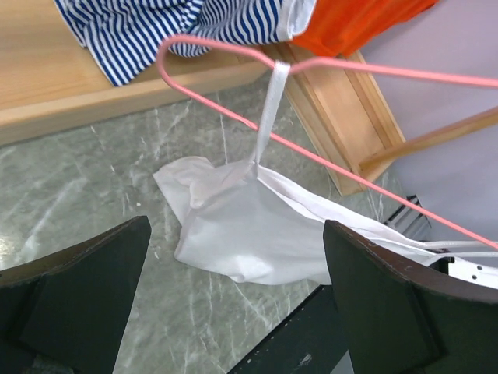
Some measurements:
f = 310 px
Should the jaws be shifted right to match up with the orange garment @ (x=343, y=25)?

yes

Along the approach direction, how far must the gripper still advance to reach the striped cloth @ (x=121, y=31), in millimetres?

325

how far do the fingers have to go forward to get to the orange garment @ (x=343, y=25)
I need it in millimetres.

357

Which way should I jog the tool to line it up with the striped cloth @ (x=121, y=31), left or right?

left

